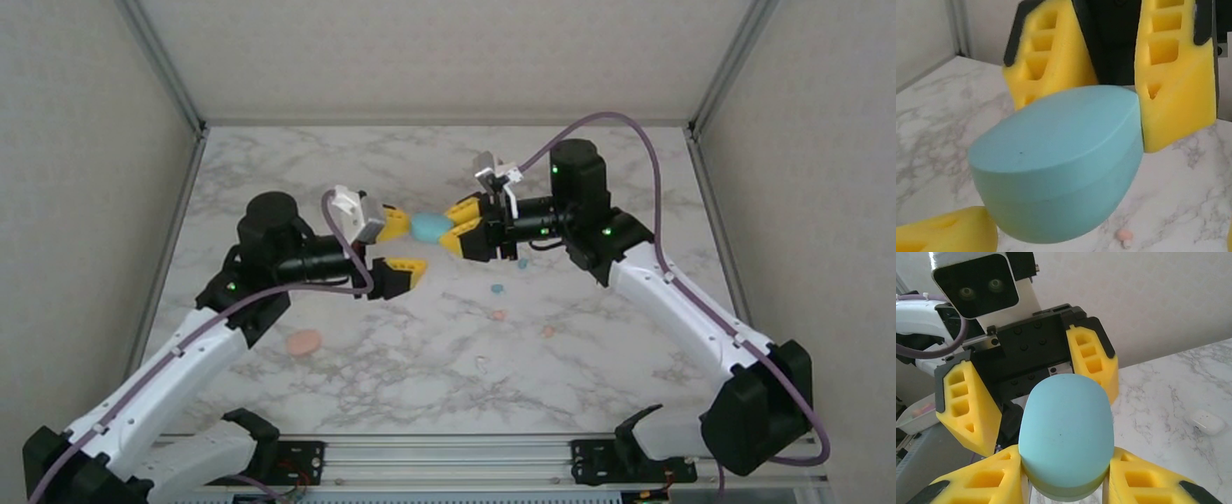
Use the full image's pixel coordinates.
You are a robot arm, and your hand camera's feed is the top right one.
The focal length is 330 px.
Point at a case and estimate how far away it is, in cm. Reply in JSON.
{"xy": [1056, 164], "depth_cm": 7.2}
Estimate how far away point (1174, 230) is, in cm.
47.8
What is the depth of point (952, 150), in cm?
56.0
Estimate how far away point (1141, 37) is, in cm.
11.7
